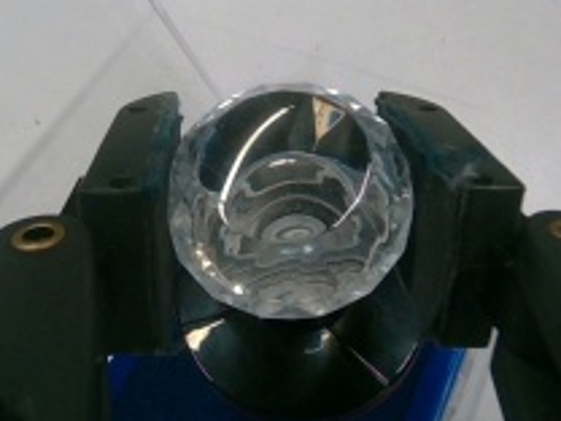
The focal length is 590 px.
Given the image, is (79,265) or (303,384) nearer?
(79,265)

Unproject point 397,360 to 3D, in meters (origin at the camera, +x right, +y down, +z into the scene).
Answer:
(0.020, 0.026, 0.104)

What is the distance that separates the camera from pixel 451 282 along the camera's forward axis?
0.086 metres

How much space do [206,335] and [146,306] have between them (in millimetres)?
23

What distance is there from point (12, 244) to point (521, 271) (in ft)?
0.220

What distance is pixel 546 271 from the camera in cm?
7.3

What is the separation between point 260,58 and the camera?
0.219 meters

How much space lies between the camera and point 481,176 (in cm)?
8.2

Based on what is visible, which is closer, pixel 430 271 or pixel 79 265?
pixel 79 265

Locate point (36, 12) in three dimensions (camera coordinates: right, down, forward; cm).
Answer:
(-5.9, -4.8, 13.7)

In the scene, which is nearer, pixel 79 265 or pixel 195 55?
pixel 79 265

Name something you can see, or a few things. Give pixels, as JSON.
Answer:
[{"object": "crystal knob", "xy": [292, 198]}]

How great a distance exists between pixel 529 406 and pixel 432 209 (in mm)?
29

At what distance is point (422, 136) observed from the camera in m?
0.095

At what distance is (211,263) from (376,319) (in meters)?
0.034

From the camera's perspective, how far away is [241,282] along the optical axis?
0.087m

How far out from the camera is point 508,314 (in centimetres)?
8.4

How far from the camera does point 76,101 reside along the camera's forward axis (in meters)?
0.173
